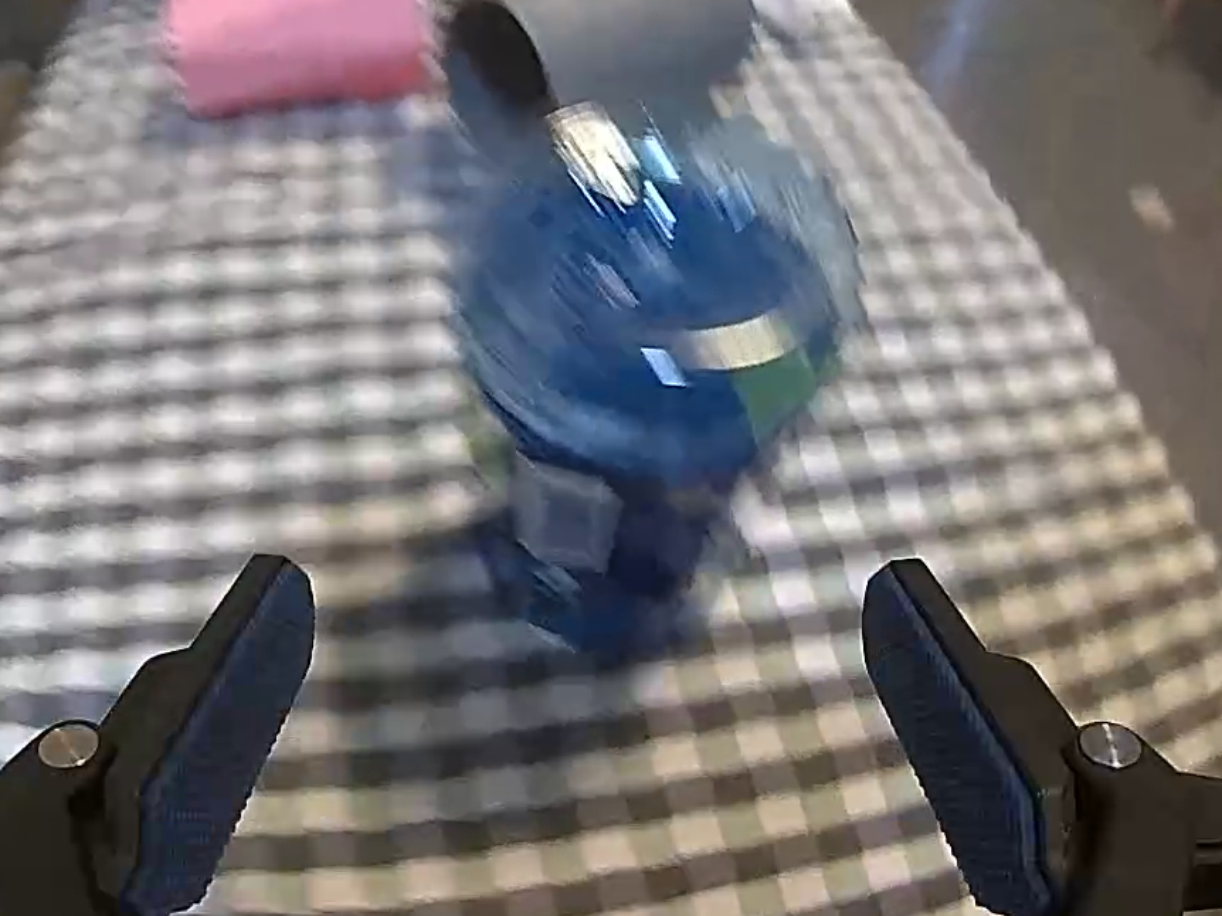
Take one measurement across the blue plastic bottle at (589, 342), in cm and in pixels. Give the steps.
Actual size ~ 5.7 cm
Endpoints: (464, 270), (766, 446)
Apparent size = sqrt((766 - 464)**2 + (446 - 270)**2) = 350 px
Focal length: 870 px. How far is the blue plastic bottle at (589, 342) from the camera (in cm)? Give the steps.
Distance = focal length * actual size / apparent size = 870 * 5.7 / 350 = 14.2 cm
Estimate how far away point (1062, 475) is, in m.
0.238
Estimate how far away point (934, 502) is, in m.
0.231
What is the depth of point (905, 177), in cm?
32.2
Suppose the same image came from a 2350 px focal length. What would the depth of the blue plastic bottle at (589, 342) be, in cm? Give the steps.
Distance = focal length * actual size / apparent size = 2350 * 5.7 / 350 = 38.3 cm
